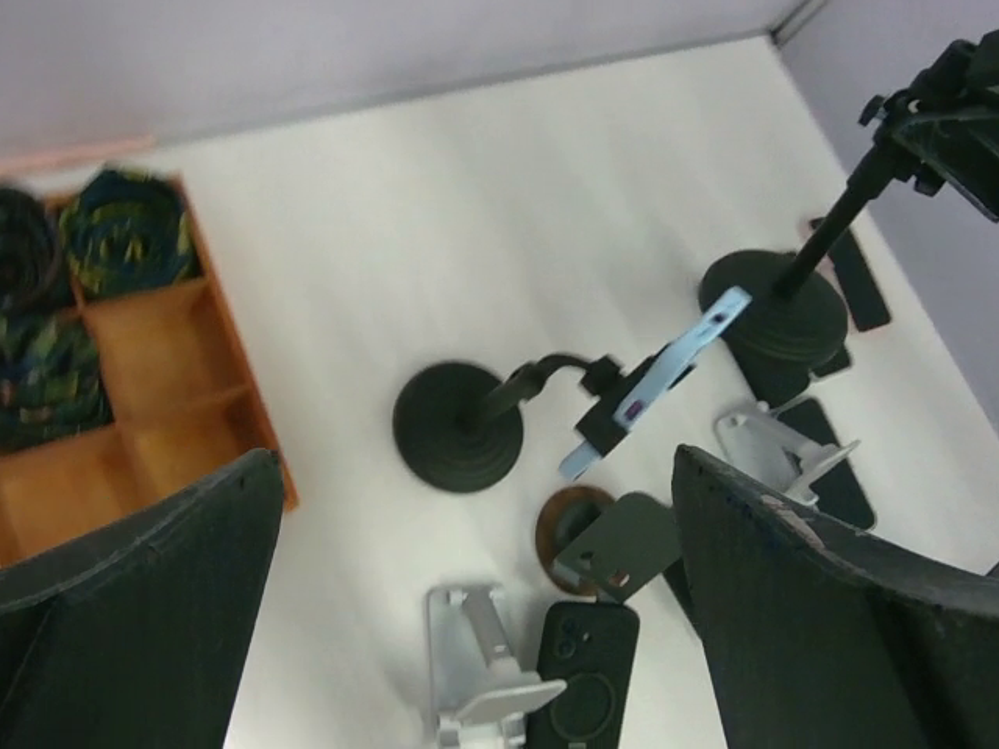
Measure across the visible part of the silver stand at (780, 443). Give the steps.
Physical size ≈ 10.4 cm
Edges: (728, 413), (826, 471)
Size in the image = √((826 − 728)² + (471 − 413)²) = 114 px
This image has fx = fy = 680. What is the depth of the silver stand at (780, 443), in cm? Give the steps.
Distance = focal length × physical size ÷ size in the image = 680 × 10.4 ÷ 114 = 62.0 cm
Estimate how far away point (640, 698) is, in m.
0.556
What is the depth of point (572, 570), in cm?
51.9
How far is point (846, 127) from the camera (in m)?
0.904
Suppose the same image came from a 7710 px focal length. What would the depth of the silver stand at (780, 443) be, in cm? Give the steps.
Distance = focal length × physical size ÷ size in the image = 7710 × 10.4 ÷ 114 = 703.4 cm
